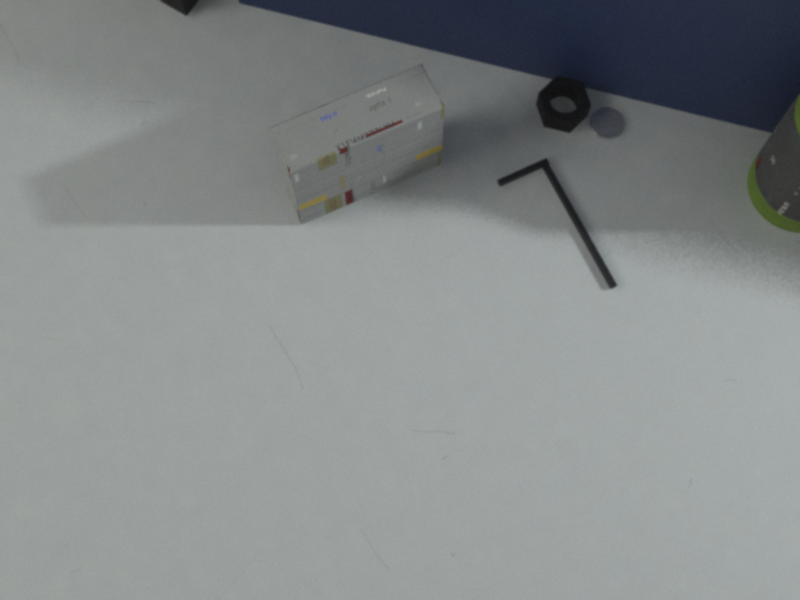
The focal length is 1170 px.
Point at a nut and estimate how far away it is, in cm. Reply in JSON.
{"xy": [567, 91], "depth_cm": 64.8}
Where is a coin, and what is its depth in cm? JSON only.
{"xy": [607, 123], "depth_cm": 64.7}
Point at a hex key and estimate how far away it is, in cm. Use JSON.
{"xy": [569, 210], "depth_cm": 63.0}
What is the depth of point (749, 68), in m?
0.593
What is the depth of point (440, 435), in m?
0.597
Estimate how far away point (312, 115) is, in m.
0.573
